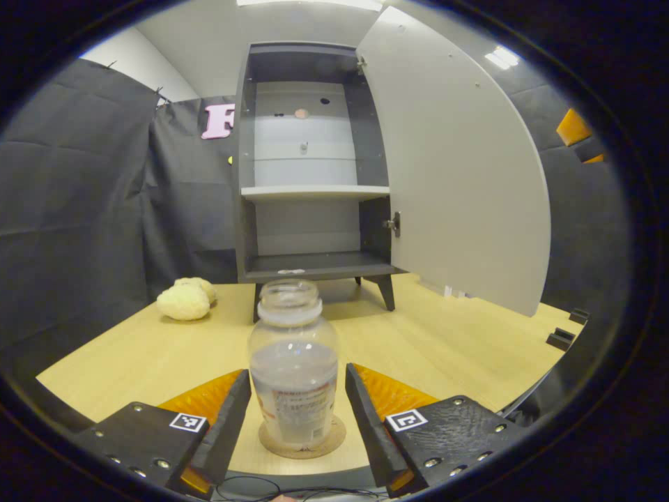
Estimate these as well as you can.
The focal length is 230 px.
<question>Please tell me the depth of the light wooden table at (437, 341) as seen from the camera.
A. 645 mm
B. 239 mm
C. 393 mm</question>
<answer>C. 393 mm</answer>
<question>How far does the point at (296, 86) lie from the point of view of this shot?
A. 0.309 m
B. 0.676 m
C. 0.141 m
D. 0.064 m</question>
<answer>B. 0.676 m</answer>
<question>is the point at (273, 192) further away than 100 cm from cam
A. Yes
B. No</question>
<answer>B. No</answer>
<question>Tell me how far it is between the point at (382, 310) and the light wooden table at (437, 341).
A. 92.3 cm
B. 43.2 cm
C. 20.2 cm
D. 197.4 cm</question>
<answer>C. 20.2 cm</answer>
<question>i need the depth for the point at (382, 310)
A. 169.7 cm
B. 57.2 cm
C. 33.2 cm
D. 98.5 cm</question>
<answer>B. 57.2 cm</answer>
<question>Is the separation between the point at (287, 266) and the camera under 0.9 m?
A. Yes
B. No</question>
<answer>A. Yes</answer>
